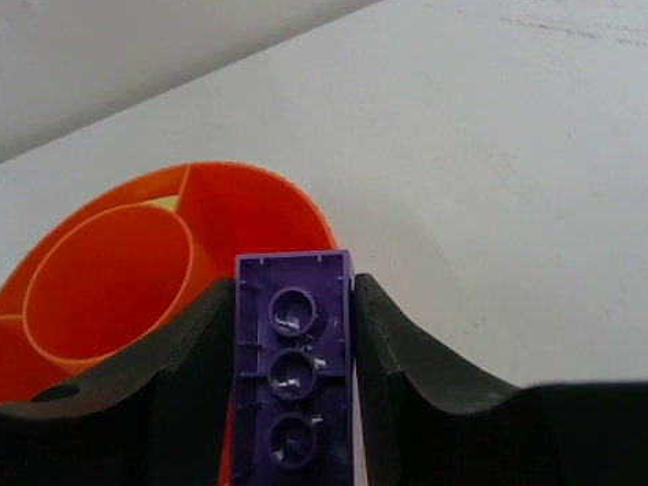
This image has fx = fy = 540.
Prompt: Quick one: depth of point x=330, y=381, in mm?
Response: About 138 millimetres.

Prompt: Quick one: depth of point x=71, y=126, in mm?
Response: About 469 millimetres.

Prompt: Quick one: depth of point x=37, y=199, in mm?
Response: About 411 millimetres.

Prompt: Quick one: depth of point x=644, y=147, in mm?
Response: About 296 millimetres.

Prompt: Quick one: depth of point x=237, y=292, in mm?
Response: About 140 millimetres.

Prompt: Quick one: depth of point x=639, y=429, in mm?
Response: About 33 millimetres.

